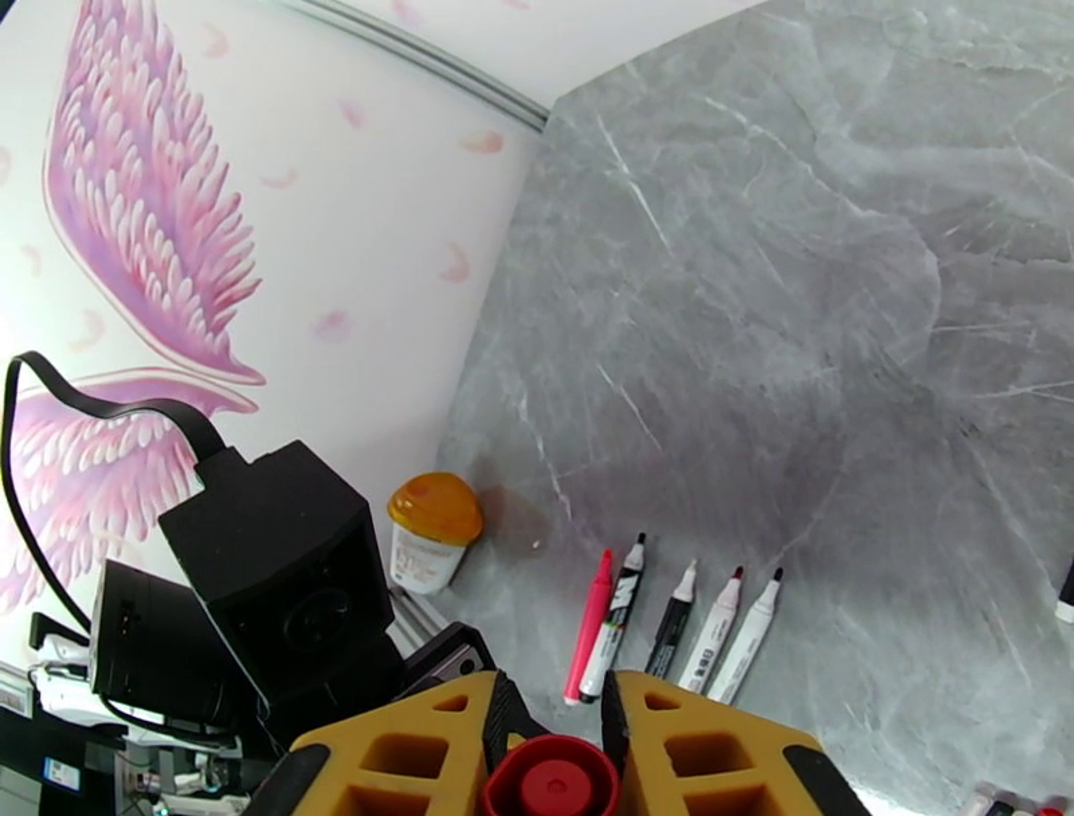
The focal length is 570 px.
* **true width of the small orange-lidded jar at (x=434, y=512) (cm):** 8.5
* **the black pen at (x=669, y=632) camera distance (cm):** 33.9
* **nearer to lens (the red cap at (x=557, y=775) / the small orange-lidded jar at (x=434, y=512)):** red cap
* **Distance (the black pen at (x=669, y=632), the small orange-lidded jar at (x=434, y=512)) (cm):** 27.3
